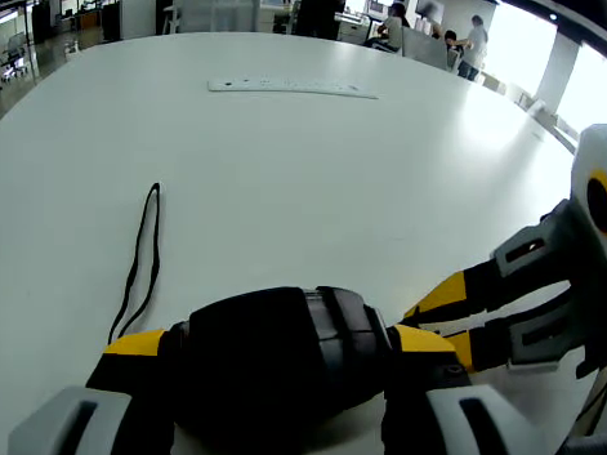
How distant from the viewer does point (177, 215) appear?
0.19 meters

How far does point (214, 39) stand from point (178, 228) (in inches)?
28.21

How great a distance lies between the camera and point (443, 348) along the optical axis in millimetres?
87

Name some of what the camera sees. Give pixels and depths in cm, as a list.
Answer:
- white table [315, 191]: 23.7 cm

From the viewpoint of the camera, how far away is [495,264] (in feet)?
0.43

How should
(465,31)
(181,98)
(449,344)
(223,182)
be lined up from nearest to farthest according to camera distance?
(449,344), (223,182), (181,98), (465,31)

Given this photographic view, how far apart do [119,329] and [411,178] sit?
30.1cm

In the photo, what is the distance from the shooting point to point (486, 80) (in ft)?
12.23

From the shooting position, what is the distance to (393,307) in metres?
0.17

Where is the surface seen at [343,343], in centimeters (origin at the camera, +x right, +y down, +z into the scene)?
(1.2, 3.4, 7.4)

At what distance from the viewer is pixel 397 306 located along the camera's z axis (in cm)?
17.5

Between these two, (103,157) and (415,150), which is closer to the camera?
(103,157)

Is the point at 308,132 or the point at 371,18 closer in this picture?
the point at 308,132

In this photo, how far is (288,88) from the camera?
396mm

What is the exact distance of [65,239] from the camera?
0.15m

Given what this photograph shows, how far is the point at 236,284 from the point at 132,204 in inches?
4.40

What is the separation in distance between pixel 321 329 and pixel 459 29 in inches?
250.15

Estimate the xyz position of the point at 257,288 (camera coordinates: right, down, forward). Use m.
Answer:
(-0.029, 0.038, 0.166)
